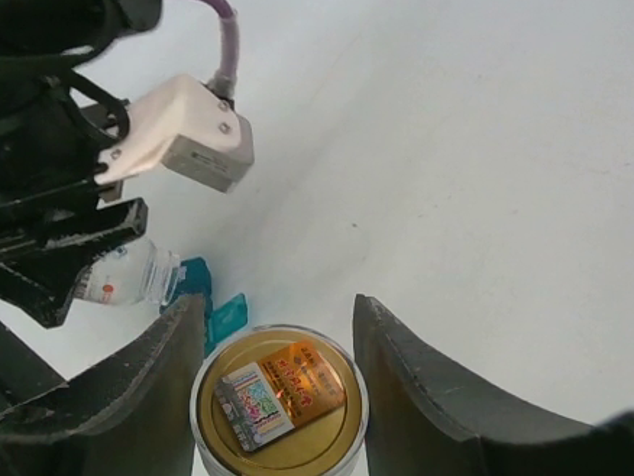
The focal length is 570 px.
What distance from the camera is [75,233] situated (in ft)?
0.911

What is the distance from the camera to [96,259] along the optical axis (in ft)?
0.962

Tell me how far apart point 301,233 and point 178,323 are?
1.239 feet

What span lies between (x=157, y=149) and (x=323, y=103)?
0.362 m

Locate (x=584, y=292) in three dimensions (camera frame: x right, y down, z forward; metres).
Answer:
(0.195, 0.040, 0.423)

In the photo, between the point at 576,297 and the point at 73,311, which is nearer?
the point at 576,297

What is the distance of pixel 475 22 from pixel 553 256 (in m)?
0.315

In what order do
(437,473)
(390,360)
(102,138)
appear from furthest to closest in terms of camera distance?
1. (102,138)
2. (390,360)
3. (437,473)

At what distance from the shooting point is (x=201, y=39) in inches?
28.13

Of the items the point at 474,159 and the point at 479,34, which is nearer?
the point at 474,159

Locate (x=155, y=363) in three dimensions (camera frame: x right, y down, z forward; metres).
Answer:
(-0.028, 0.021, 0.095)

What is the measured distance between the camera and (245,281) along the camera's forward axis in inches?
18.97

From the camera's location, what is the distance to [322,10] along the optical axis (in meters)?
0.704

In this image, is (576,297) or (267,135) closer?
(576,297)

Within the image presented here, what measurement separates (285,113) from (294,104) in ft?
0.049

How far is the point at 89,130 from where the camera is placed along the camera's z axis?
10.47 inches

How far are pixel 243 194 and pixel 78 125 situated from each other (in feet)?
0.926

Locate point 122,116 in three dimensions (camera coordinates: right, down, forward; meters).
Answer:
(-0.096, -0.060, 0.272)

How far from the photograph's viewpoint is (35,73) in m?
0.220

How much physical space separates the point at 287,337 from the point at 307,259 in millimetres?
374

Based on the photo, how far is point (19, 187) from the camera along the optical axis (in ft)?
0.882

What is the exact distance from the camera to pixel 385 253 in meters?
0.474

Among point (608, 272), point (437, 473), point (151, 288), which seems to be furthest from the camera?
point (608, 272)
